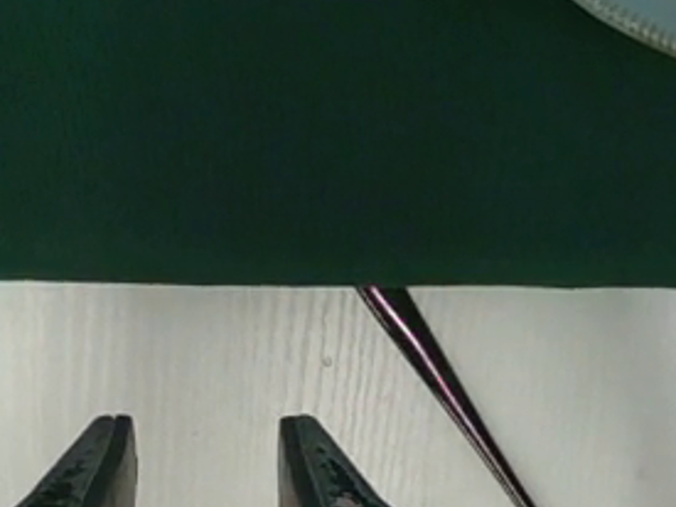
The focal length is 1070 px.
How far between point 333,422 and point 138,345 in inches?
2.27

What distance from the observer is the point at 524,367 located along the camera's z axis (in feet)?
0.99

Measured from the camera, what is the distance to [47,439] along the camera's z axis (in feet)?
0.89

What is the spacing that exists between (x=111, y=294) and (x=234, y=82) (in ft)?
0.20

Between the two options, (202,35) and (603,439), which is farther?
(603,439)

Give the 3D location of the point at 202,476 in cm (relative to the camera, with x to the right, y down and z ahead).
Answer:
(-3.7, 6.0, 28.3)

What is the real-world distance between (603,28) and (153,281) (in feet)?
0.43

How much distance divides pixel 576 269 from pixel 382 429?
67 millimetres

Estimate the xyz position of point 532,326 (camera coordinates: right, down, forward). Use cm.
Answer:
(5.2, 2.0, 29.9)

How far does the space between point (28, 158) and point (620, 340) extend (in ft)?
0.56

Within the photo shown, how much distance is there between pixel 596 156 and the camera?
0.936 feet

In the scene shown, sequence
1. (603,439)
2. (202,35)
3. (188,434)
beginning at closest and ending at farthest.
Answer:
1. (202,35)
2. (188,434)
3. (603,439)

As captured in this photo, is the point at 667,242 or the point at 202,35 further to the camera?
the point at 667,242

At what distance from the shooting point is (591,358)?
0.30m

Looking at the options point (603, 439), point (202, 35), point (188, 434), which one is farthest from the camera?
point (603, 439)

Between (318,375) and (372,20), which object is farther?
(318,375)

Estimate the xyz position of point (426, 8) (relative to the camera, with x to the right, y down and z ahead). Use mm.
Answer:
(21, -60, 267)

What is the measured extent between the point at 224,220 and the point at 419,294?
0.193 feet

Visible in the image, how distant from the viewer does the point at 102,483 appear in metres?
0.11

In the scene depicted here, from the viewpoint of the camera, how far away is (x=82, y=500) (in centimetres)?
10.2

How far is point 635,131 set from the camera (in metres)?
0.29

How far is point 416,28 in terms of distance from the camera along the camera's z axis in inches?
10.54

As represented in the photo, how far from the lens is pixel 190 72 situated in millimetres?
256
